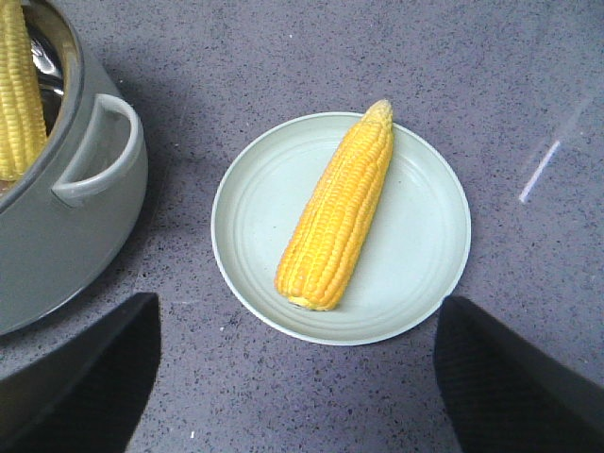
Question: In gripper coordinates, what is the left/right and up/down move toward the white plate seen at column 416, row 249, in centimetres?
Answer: Go 9.1 cm to the right and 8.7 cm down.

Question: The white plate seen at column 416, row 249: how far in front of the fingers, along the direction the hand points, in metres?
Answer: About 0.226 m.

